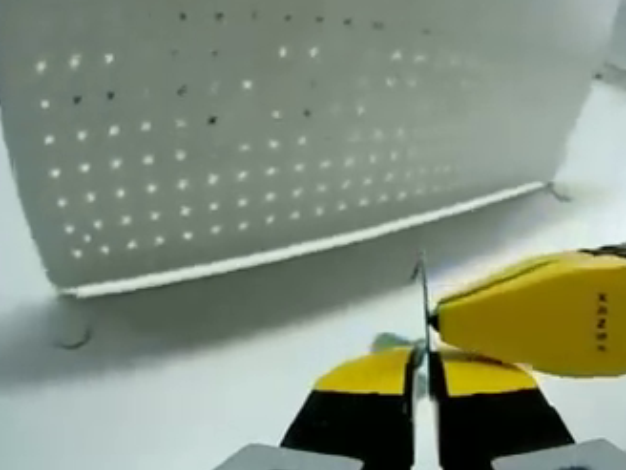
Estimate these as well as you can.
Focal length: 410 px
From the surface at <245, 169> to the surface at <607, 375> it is 30 cm.
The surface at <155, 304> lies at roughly 35 cm from the camera.
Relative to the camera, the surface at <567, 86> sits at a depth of 46 cm.
